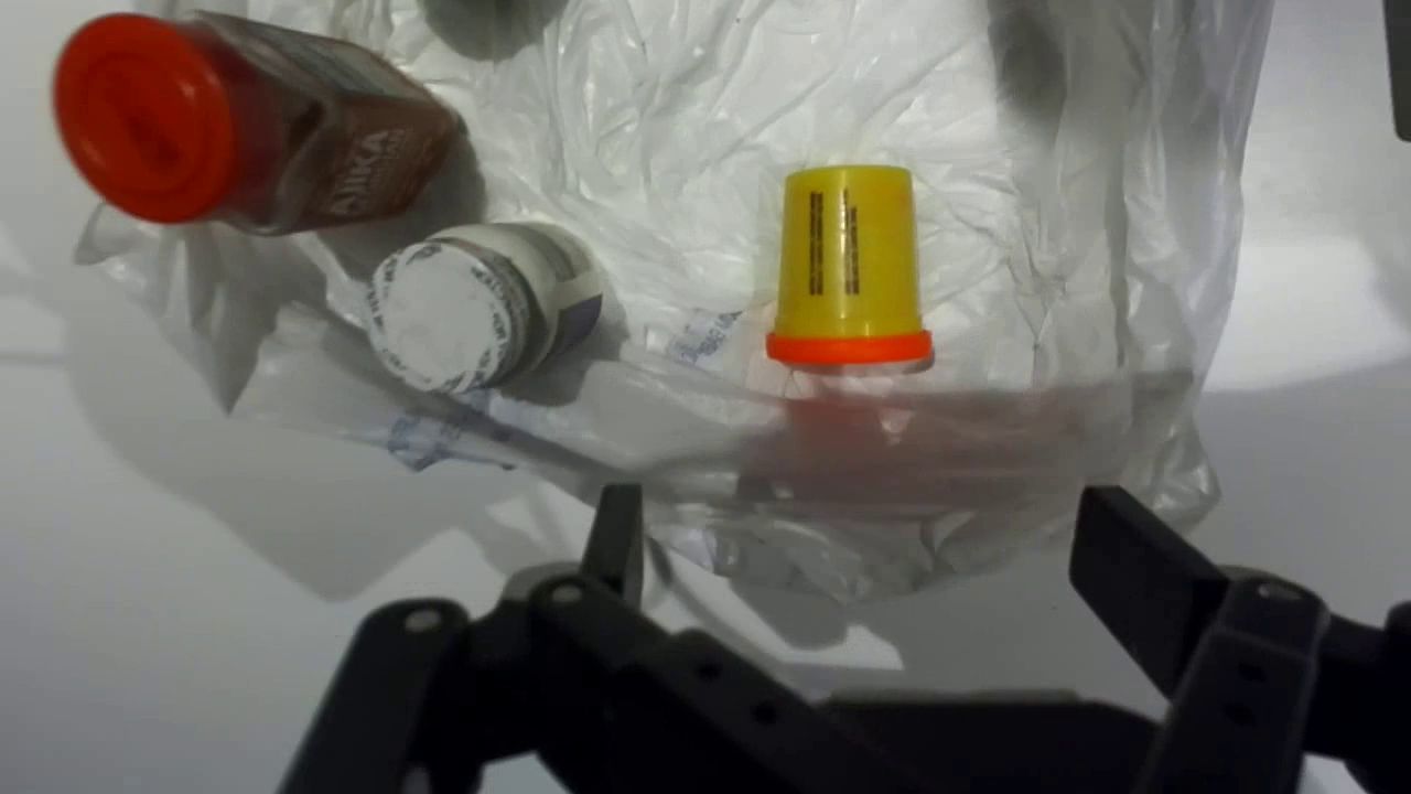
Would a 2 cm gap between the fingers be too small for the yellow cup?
Yes
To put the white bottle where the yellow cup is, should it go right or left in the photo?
right
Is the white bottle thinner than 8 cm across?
Yes
